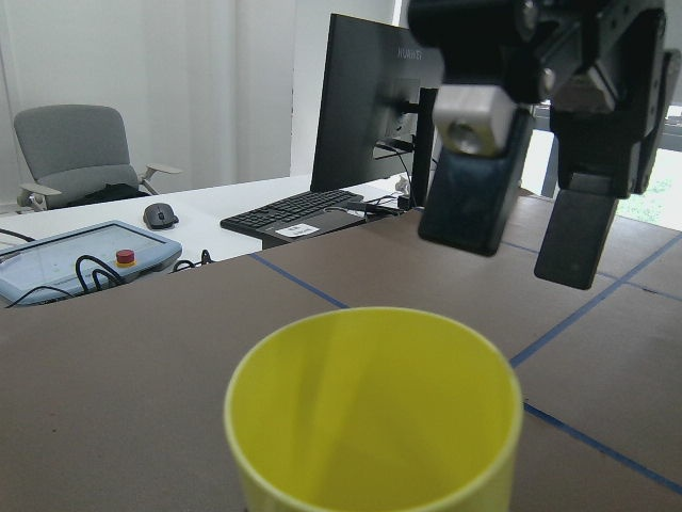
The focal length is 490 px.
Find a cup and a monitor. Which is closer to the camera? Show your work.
Cup: pixel (373, 410), depth ≈ 15.8 cm
Monitor: pixel (367, 97), depth ≈ 98.6 cm
Depths: 15.8 < 98.6
Answer: cup
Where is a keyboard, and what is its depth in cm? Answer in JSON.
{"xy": [293, 208], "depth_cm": 124.8}
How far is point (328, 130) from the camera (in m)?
0.92
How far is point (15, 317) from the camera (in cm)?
52.7
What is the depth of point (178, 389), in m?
0.44
